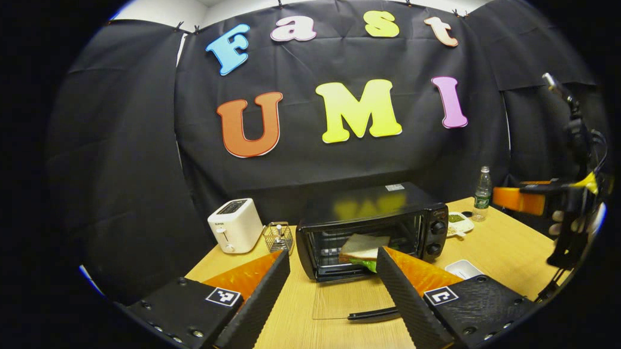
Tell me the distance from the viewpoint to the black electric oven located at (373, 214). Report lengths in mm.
It's roughly 356 millimeters from the lens.
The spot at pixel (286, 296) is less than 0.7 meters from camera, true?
yep
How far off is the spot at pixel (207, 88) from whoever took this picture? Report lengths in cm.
70.3 centimeters, roughly.
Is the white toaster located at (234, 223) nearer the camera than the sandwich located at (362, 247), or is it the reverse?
the sandwich
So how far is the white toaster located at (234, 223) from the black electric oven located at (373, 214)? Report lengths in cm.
The distance is about 39.4 centimeters.
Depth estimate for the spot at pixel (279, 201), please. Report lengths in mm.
I'd estimate 753 millimeters.
